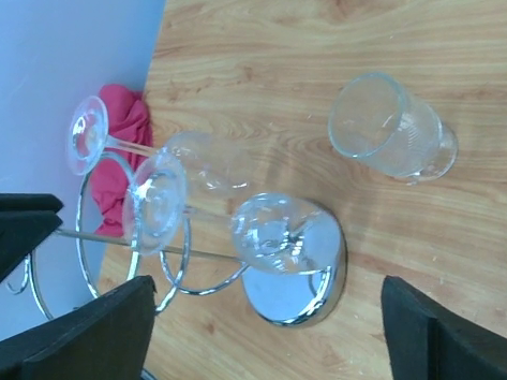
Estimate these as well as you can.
the rack at (295, 292) forward offset from fingertips along the gripper's axis - 7 in
